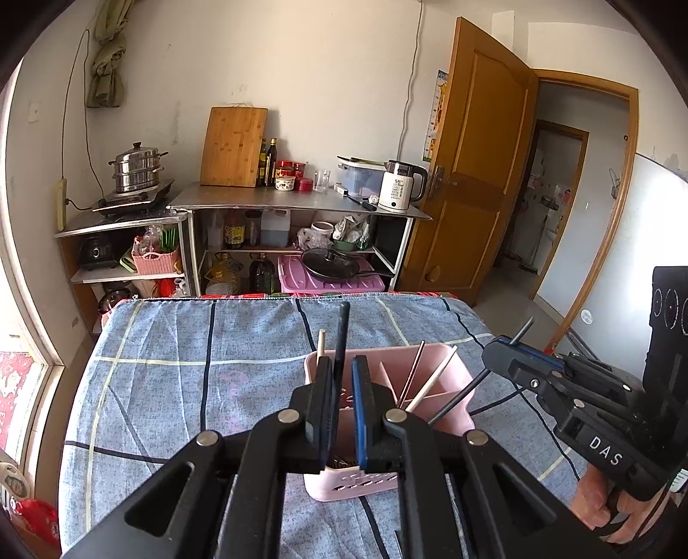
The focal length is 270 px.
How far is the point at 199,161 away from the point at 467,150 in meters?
1.446

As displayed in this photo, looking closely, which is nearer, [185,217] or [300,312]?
[300,312]

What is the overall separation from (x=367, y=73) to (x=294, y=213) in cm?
95.2

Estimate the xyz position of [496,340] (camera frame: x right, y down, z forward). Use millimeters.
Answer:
(92, 26, 135)

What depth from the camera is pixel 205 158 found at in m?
1.098

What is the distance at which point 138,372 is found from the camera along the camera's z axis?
0.287 m

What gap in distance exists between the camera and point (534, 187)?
2.594 m

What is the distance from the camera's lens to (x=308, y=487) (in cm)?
22.0

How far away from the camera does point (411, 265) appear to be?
151.3 centimetres

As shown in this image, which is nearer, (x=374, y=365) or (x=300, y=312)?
(x=374, y=365)

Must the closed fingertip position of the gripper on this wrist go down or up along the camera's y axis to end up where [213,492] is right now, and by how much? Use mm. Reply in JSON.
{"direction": "down", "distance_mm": 16}

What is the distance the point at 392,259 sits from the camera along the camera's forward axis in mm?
1460

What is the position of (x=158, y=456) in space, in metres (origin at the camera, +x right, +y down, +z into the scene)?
(-0.205, 0.182, 0.204)

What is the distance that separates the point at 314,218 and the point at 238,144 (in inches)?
24.68

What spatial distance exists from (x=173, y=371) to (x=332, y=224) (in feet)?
4.498

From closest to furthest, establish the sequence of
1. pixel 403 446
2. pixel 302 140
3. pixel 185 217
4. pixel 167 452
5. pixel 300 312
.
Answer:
1. pixel 403 446
2. pixel 167 452
3. pixel 300 312
4. pixel 185 217
5. pixel 302 140

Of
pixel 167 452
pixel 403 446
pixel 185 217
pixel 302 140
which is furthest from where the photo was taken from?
pixel 302 140

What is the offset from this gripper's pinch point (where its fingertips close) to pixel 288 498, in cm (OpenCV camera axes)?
(-5.3, 17.3, 7.9)

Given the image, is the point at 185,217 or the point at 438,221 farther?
the point at 438,221

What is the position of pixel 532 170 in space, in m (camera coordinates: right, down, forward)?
(2.464, -1.610, 2.430)

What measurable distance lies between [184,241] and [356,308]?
2.732ft

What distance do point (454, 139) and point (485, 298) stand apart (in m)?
1.558

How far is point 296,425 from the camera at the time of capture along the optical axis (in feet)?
0.245

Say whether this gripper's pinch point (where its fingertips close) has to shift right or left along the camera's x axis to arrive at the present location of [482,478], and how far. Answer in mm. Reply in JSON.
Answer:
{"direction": "right", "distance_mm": 37}

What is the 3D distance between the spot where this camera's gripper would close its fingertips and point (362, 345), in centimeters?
30.9

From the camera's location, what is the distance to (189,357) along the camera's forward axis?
1.115ft

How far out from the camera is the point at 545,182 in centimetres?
256.7
